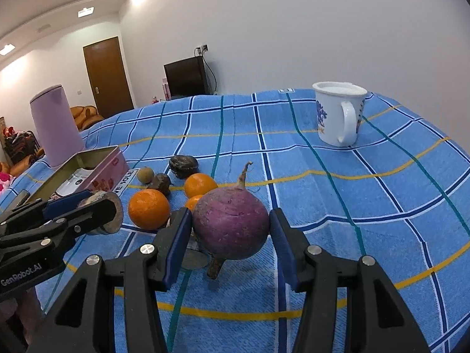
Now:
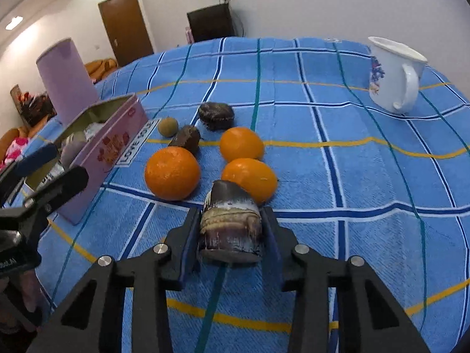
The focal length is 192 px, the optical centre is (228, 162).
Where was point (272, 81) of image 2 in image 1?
[232, 134]
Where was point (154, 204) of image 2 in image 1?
[135, 232]
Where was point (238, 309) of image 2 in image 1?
[199, 303]
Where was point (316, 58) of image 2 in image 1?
[271, 110]
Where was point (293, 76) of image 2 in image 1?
[251, 128]
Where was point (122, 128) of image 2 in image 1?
[108, 175]
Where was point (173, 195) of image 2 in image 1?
[149, 225]
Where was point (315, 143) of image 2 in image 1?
[261, 182]
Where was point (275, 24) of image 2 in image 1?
[245, 76]
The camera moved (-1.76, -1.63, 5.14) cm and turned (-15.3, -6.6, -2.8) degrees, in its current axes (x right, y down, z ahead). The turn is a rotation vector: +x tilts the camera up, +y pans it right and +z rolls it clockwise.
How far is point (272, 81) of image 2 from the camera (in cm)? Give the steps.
Match in image 1: (232, 134)
Lens distortion: too large to triangulate
Depth by eye: about 29.1 cm
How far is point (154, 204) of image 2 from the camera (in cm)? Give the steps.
Match in image 1: (135, 232)
Lens distortion: too large to triangulate
Depth by eye: about 15.9 cm
